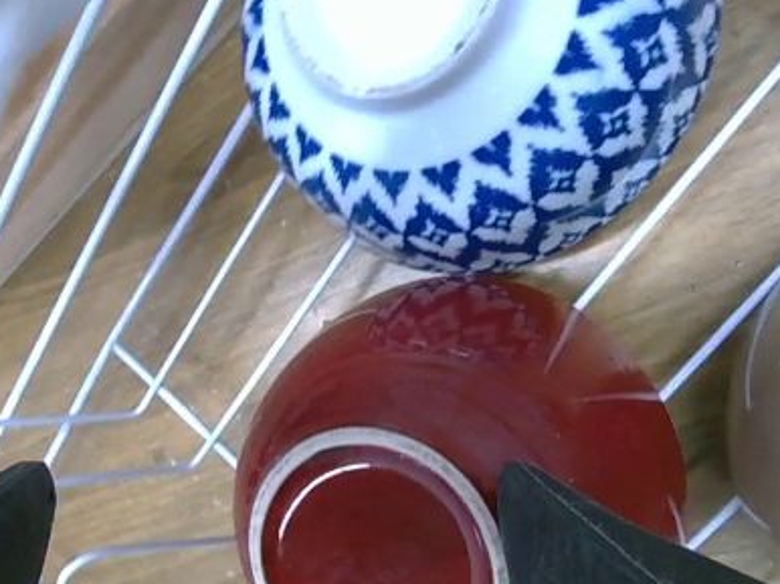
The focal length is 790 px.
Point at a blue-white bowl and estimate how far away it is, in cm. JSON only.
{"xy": [477, 65], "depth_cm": 15.1}
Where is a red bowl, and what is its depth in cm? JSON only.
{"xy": [384, 435], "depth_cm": 16.1}
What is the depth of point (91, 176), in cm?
28.4
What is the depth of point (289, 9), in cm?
16.4
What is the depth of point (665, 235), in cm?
20.7
